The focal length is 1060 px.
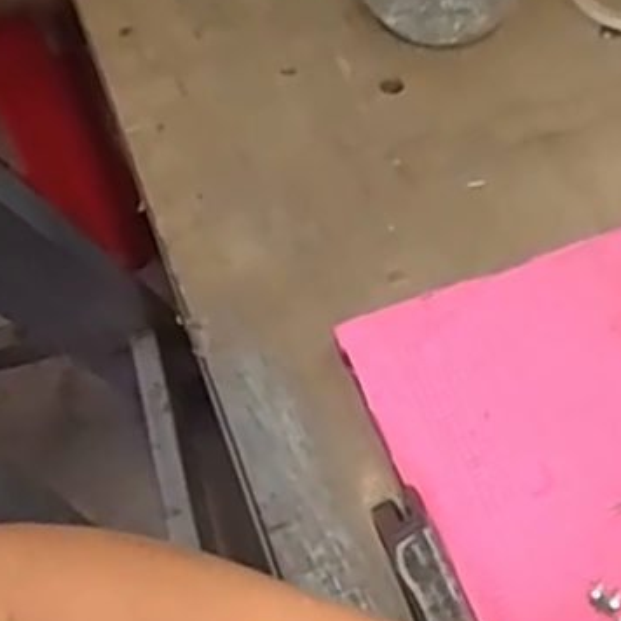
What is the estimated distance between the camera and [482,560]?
0.416 m

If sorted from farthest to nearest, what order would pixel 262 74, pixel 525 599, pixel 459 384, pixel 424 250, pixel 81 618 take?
pixel 262 74 > pixel 424 250 > pixel 459 384 > pixel 525 599 > pixel 81 618

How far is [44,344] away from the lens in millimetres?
1122

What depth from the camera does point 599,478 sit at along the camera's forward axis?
0.426 m

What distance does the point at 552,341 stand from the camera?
1.506ft

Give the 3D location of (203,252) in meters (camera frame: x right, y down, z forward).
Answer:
(-0.049, -0.028, 0.510)

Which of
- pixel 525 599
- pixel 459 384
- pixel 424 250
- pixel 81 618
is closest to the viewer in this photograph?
pixel 81 618

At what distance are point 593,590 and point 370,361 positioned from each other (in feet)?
0.436

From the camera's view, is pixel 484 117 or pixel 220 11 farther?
pixel 220 11

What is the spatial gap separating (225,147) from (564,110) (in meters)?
0.174

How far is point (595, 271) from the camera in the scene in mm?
477

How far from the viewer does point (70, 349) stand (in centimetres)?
113.2

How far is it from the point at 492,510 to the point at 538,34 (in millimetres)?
275

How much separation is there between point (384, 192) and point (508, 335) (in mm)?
106

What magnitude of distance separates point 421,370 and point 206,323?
0.103 meters

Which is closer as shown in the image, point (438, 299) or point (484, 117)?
point (438, 299)

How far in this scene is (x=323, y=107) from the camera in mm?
550

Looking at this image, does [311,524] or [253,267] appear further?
[253,267]

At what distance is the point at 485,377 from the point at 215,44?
24.7 cm

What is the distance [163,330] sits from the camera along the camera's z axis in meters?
1.114

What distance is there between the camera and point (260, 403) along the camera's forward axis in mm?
471

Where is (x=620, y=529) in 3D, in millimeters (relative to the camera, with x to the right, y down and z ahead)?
(123, 87, 413)

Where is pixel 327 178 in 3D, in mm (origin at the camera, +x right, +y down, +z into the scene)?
(9, -65, 530)
